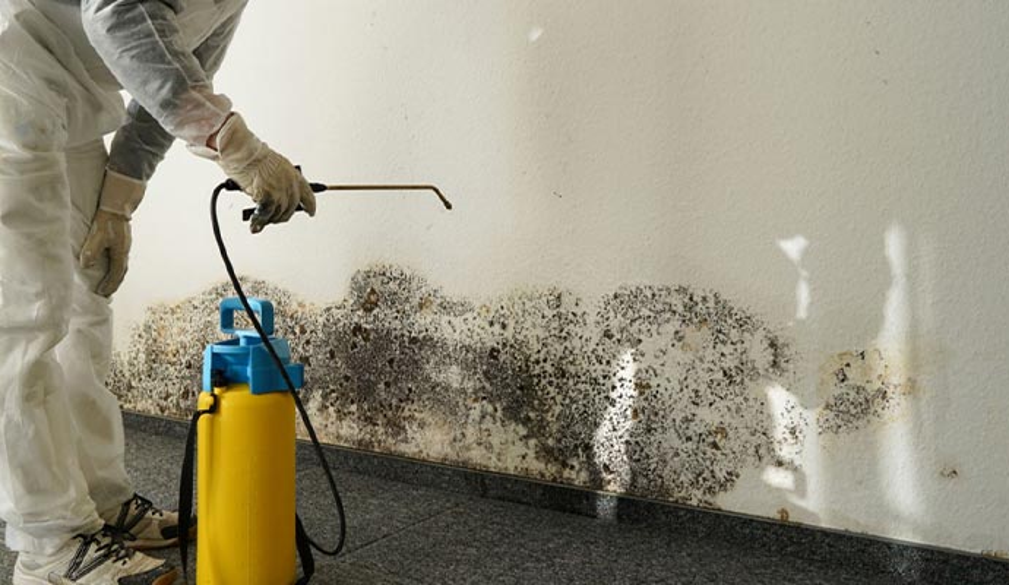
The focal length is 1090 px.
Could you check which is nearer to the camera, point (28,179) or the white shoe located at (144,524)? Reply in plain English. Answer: Of the white shoe located at (144,524) and point (28,179), the one nearer the lens is point (28,179).
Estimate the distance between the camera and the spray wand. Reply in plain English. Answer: The distance between the lens and the spray wand is 222 cm.
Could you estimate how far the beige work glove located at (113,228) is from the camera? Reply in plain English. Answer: The depth of the beige work glove located at (113,228) is 235 cm.
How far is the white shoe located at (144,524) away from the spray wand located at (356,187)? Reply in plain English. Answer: The Euclidean distance from the white shoe located at (144,524) to the spray wand located at (356,187) measures 88 cm.
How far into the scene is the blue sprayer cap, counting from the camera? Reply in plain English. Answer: From the lens, the blue sprayer cap is about 204 cm away.
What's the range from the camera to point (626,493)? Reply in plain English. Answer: From the viewpoint of this photo, point (626,493) is 256 cm away.
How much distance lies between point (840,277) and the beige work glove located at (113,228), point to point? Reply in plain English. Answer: The beige work glove located at (113,228) lies at a distance from point (840,277) of about 156 cm.
